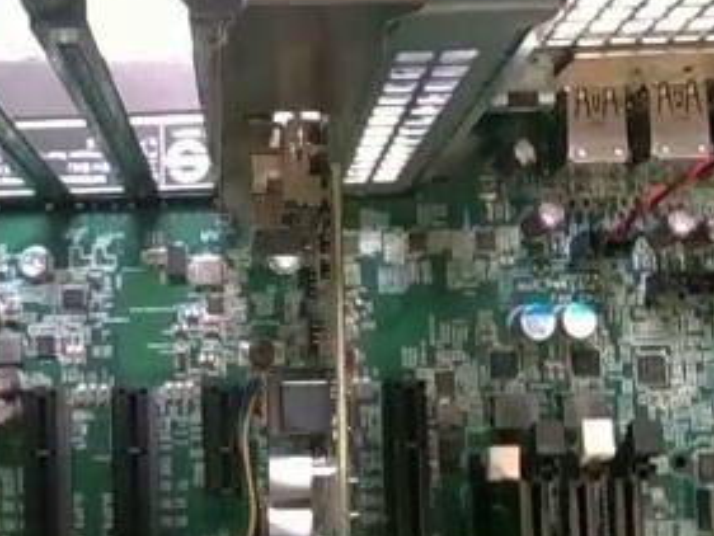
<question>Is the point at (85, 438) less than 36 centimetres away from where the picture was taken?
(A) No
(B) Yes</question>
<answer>B</answer>
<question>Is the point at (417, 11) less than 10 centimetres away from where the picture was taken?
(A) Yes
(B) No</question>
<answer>B</answer>
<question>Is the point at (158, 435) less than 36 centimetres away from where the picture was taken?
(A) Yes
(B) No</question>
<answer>A</answer>
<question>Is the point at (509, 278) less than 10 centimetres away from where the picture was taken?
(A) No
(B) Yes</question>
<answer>A</answer>
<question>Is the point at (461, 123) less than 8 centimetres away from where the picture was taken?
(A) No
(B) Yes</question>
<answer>A</answer>
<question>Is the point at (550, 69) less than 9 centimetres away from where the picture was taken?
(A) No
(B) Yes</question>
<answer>A</answer>
